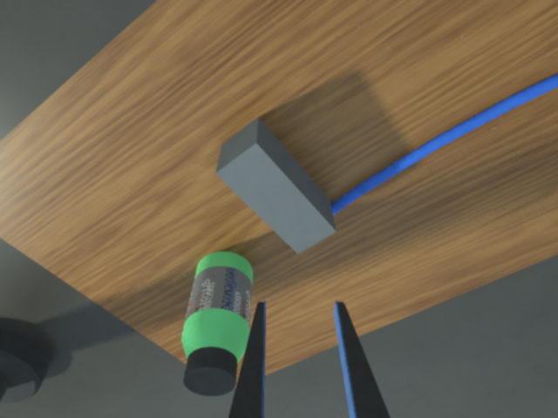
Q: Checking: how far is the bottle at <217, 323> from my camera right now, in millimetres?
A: 231 mm.
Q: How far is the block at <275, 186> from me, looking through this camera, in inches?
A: 8.3 in.
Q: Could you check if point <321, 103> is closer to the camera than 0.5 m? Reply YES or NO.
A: YES.
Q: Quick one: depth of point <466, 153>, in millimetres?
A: 238 mm.
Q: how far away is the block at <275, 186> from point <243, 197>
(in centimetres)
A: 1.9 cm.
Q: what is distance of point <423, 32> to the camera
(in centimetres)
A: 19.8 cm.
